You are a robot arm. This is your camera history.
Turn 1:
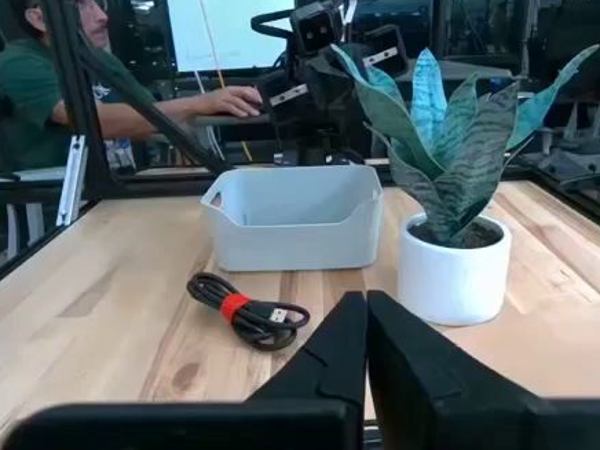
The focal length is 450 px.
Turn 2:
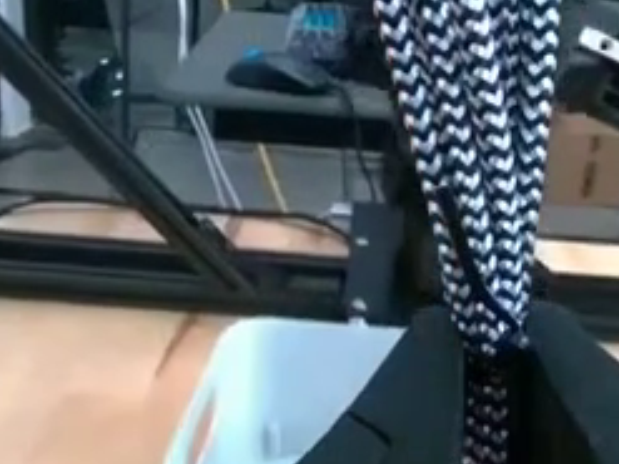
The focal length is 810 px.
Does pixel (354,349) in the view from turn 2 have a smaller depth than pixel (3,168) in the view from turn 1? yes
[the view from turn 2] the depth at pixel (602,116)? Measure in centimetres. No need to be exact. 36 cm
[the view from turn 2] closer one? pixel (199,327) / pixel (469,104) pixel (469,104)
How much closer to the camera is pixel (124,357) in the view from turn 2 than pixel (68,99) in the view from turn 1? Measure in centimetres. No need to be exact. 17 cm
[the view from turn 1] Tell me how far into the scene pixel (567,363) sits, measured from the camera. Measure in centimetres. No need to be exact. 31 cm
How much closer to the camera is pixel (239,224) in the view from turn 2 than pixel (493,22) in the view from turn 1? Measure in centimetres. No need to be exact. 253 cm
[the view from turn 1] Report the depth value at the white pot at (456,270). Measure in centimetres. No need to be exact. 36 cm
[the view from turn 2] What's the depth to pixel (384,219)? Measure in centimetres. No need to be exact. 59 cm
